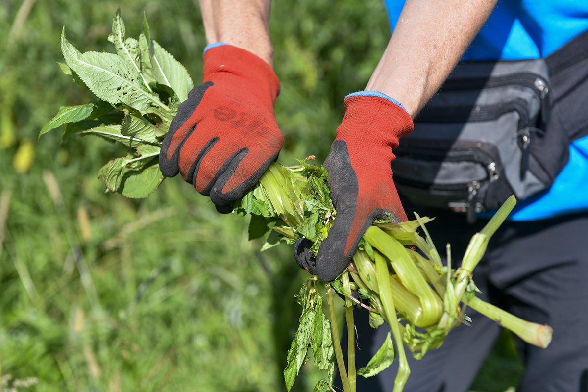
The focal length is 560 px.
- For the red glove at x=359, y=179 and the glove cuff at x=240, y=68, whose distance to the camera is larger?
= glove cuff
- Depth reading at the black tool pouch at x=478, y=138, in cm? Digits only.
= 64.5
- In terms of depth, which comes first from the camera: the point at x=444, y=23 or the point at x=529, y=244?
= point at x=444, y=23
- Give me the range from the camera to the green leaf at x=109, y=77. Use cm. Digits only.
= 60.4
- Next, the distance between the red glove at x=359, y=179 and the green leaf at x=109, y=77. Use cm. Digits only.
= 29.2
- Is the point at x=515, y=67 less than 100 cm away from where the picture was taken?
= Yes
